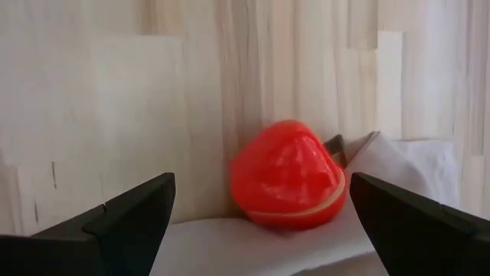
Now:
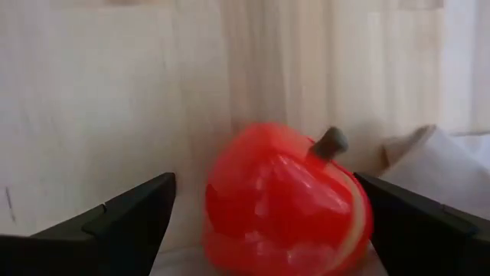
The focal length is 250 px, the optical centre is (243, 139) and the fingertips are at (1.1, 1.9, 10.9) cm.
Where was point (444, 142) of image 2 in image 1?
[384, 144]
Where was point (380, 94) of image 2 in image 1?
[334, 108]
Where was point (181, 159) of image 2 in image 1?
[184, 153]
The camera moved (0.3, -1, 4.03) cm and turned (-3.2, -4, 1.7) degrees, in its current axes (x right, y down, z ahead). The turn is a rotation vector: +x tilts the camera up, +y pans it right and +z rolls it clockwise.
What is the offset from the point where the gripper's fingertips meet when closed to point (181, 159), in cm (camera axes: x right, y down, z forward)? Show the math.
Same point in image 1: (184, 153)
Lens distortion: small
Corrected for the turn = (184, 153) rotated by (3.2, 4, -1.7) degrees = (202, 140)
Parallax in x = 202 - 181 = 21 px
Pixels from centre = 202 - 243 = -41 px
Depth = (focal length * move right - pixels from centre * move ahead) / parallax = (250 * 0.3 - (-41) * 4.03) / 21 = (75 - (-165.23)) / 21 = 240.23 / 21 = 11.4 cm
Right of the camera = (x - centre x) * depth / focal length = (181 - 243) * 11.4 / 250 = -2.8 cm
Down from the camera = (y - centre y) * depth / focal length = (159 - 139) * 11.4 / 250 = 0.9 cm
Offset = (right, down, depth) - fingertips = (-2.8, 0.9, 11.4) - (1.1, 1.9, 10.9) = (-3.9, -1.0, 0.5) cm
Between the fingers? maybe
